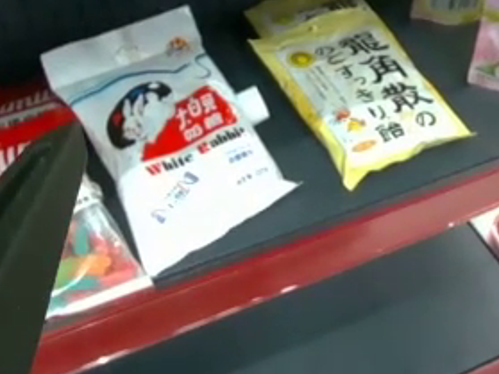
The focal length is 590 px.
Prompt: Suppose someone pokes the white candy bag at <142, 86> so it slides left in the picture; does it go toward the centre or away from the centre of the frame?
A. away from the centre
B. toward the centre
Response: A.

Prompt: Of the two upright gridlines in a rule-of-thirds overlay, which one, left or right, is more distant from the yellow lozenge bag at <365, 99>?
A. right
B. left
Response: B.

